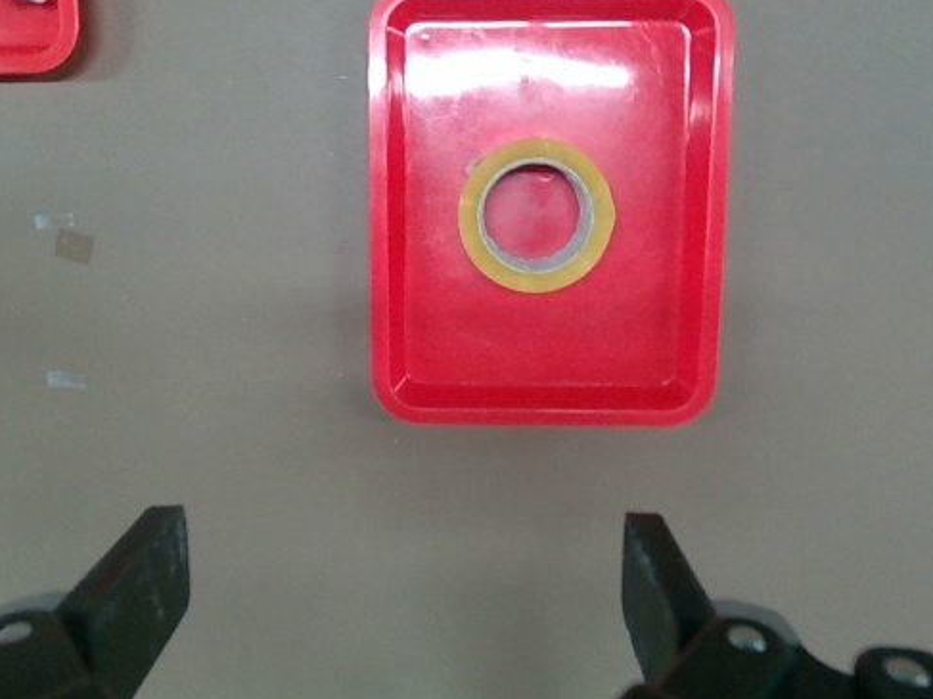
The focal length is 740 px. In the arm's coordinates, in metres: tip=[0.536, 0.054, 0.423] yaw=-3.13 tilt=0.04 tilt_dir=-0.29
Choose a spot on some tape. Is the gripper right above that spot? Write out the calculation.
Tape: at (522, 274)
Going straight down, the gripper lands at: (461, 278)
Offset right in the image: about 0.045 m
Offset up in the image: about 0.009 m
Image right, in the arm's axes = (cos(yaw), sin(yaw)) = (cos(-3.13), sin(-3.13)) = (-1.000, -0.012)
Image up, in the arm's axes = (-sin(yaw), cos(yaw)) = (0.012, -1.000)
Move = offset right * image right + offset up * image up = 0.045 * (-1.000, -0.012) + 0.009 * (0.012, -1.000) = (-0.045, -0.010) m
New position = tip + move = (0.536, 0.054) + (-0.045, -0.010) = (0.491, 0.044) m
Length of the move = sqrt((-0.045)^2 + (-0.010)^2) = 0.046 m
Lined up (within 0.02 m)? 0.046 >= 0.02, so no
